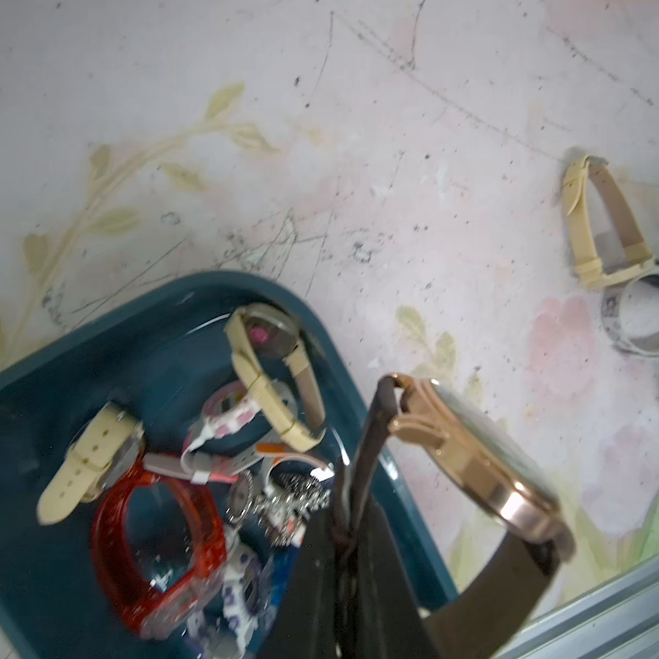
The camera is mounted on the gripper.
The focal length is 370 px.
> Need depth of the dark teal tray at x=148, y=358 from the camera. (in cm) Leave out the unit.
20.5
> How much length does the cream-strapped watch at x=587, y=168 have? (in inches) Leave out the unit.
3.0
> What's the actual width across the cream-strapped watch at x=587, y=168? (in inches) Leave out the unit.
1.7
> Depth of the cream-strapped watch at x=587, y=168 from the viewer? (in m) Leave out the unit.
0.233
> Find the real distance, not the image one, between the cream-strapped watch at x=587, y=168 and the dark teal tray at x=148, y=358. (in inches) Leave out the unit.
11.2
